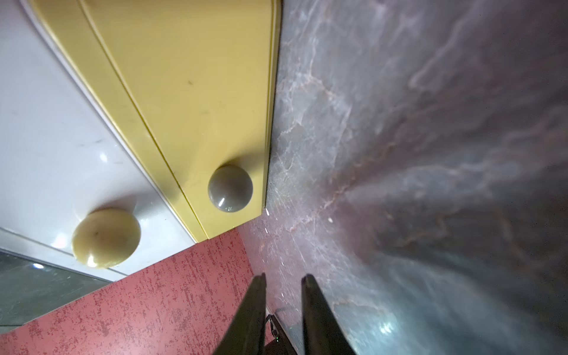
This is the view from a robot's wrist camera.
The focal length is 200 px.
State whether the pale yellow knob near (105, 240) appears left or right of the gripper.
I'm going with left.
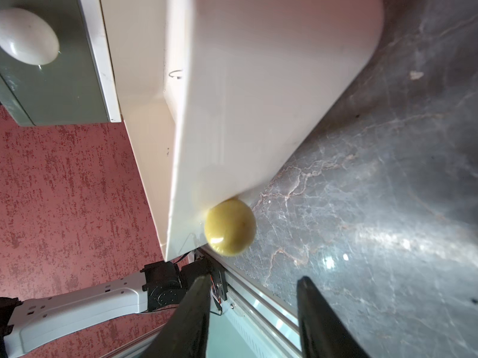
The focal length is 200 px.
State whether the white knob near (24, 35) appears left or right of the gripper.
I'm going with left.
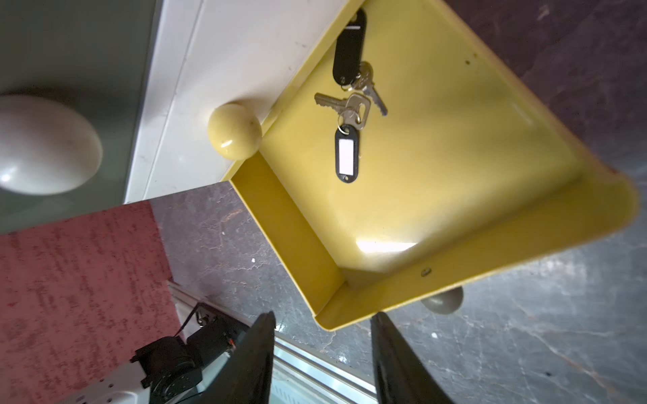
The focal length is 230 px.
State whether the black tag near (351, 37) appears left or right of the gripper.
I'm going with right.
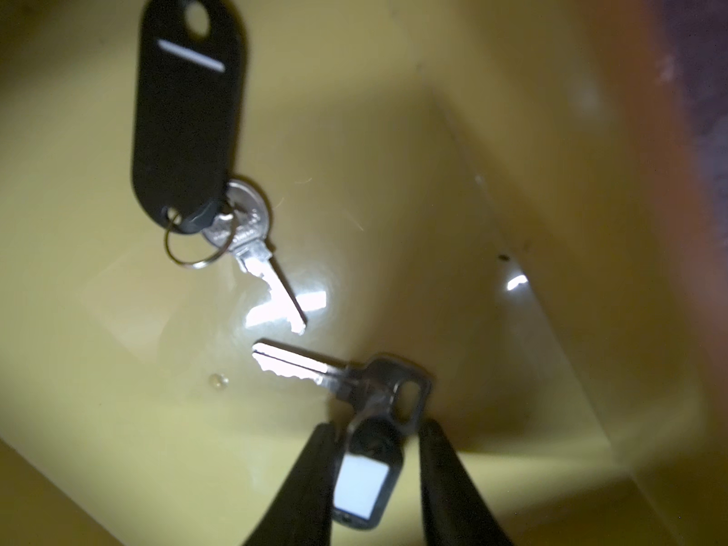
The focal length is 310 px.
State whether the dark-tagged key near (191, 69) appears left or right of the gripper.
I'm going with left.
